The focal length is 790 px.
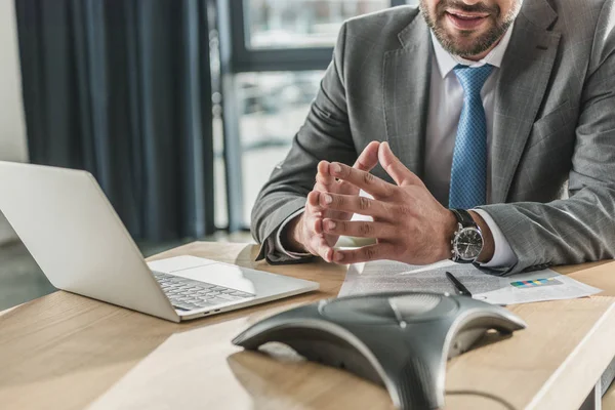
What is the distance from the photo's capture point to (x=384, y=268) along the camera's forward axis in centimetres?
111

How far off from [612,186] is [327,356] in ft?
2.45

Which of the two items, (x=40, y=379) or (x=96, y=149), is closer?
(x=40, y=379)

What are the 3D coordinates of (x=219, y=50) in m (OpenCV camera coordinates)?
(-0.43, -0.75, 3.86)

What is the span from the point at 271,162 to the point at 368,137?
8.95ft

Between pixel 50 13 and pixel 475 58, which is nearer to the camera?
pixel 475 58

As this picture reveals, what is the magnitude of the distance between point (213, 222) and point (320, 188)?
289cm

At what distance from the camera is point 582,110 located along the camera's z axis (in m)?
1.40

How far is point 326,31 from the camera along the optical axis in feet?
13.3

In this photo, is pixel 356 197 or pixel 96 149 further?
pixel 96 149

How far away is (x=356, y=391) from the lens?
662 millimetres

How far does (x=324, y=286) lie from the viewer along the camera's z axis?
101 cm

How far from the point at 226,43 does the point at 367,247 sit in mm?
3009

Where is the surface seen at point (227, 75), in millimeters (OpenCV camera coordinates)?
(-397, -640, 3904)

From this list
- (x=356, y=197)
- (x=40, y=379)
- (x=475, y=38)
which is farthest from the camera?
(x=475, y=38)

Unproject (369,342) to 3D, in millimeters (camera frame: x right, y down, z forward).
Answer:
(52, 117, 669)

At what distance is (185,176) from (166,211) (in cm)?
20

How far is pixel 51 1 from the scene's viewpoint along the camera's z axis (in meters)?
3.92

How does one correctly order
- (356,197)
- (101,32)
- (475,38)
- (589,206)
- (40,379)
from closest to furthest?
(40,379) → (356,197) → (589,206) → (475,38) → (101,32)

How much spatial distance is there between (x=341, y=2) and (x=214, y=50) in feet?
2.33

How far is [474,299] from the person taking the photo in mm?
778

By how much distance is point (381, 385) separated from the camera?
2.15 feet

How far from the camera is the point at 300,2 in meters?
4.11
